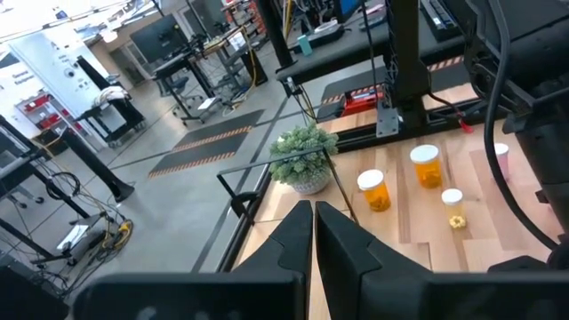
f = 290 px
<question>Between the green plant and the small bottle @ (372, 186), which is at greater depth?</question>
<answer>the green plant</answer>
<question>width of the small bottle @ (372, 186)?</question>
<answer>3.9 cm</answer>
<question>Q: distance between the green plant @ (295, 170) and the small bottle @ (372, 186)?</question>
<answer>15.2 cm</answer>
